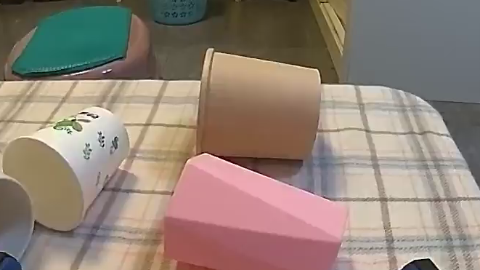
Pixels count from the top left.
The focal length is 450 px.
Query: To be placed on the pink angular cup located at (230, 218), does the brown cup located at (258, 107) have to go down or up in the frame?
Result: down
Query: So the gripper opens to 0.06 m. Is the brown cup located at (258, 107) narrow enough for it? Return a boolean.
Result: false
